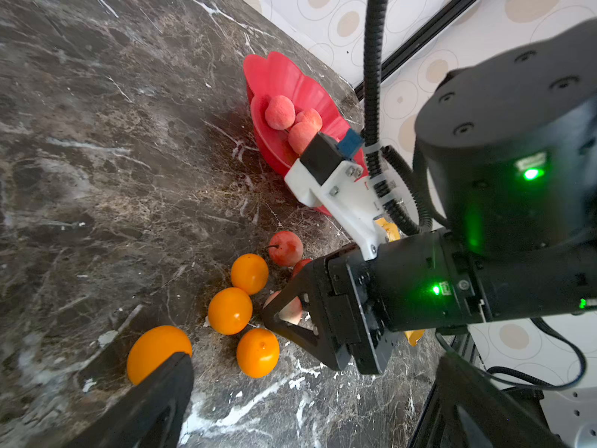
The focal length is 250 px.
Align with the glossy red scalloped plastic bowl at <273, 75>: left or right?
left

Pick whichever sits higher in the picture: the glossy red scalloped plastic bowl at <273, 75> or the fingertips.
the glossy red scalloped plastic bowl at <273, 75>

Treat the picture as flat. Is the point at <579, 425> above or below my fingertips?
below

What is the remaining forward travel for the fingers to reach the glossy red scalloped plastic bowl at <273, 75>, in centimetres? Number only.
34.1

